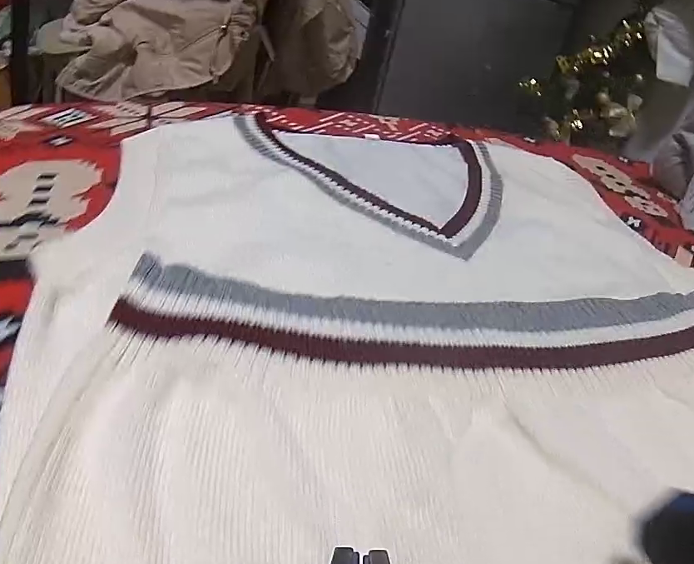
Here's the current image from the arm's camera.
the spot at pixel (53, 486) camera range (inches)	6.4
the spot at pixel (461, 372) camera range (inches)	9.6
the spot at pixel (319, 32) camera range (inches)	46.1
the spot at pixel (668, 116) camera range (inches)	55.5
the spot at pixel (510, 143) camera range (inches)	22.9
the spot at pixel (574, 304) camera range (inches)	12.4
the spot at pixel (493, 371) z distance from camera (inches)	9.8
